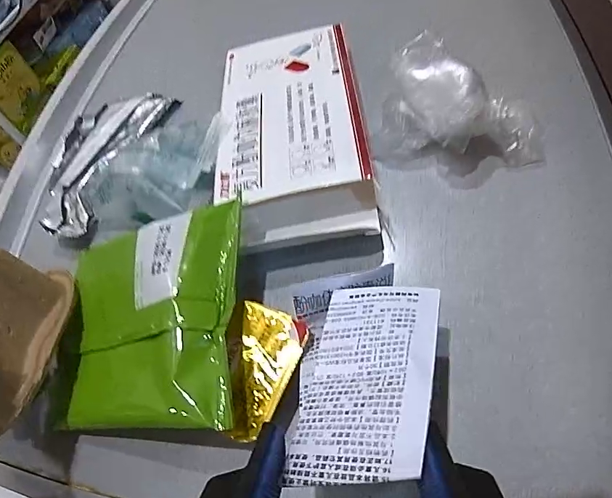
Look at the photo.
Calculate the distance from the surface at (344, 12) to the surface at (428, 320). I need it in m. 0.250
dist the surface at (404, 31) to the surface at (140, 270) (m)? 0.215
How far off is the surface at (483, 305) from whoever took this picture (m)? 0.163
